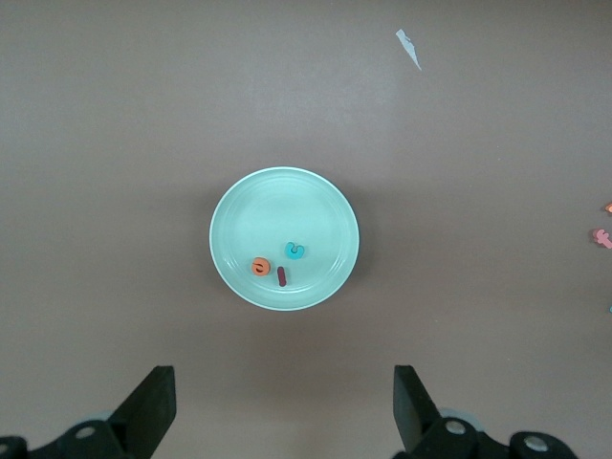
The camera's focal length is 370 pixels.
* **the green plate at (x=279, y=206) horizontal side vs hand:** left
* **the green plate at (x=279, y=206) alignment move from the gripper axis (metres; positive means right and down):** [-0.030, -0.070]
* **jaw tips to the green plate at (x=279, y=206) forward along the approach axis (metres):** 0.341
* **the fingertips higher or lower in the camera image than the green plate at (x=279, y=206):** lower
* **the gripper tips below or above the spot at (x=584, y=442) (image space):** above
